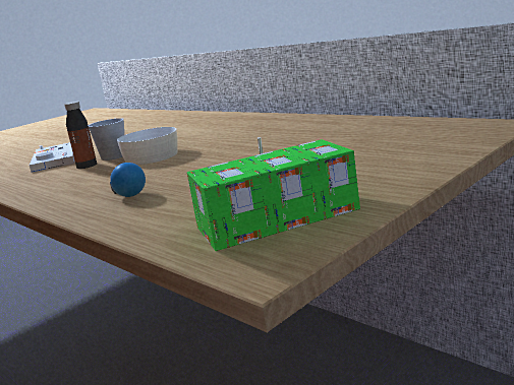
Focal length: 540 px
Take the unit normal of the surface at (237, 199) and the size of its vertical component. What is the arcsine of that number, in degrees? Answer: 0 deg.
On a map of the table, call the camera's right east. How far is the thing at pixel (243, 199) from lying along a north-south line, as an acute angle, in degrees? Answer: 73 deg.
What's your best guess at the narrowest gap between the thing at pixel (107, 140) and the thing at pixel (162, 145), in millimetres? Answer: 16 mm.
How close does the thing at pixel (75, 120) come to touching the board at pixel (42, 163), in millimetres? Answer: 37 mm.
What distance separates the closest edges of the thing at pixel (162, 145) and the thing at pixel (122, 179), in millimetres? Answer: 175 mm.
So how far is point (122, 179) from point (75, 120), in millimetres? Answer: 326 mm.
